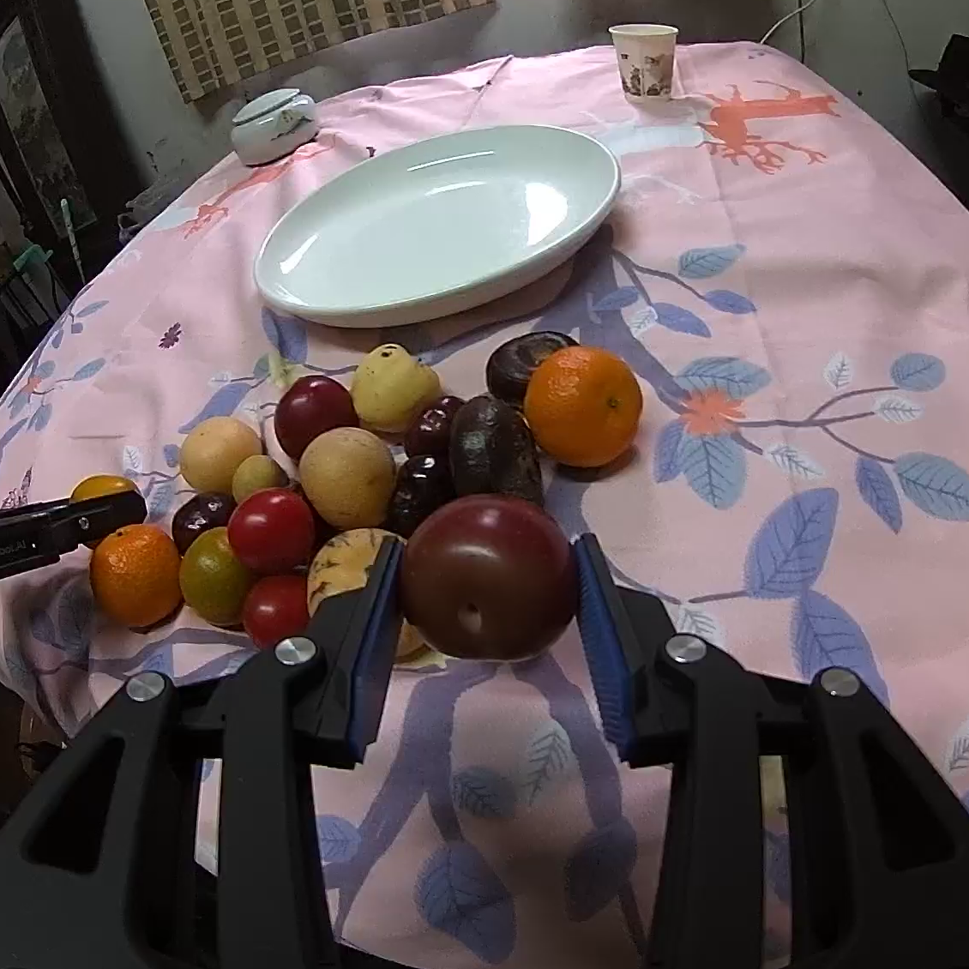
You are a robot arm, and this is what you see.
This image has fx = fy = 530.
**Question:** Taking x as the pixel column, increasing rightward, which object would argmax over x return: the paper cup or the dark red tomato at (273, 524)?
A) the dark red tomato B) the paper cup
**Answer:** B

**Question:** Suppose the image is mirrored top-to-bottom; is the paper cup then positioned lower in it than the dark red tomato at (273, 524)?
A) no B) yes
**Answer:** B

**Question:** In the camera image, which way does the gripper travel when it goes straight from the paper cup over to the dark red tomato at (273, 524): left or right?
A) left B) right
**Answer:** A

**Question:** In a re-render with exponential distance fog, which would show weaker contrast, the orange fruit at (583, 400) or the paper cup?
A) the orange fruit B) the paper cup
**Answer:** B

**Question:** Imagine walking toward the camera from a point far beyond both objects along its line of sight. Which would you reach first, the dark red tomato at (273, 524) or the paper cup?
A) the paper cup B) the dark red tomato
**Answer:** A

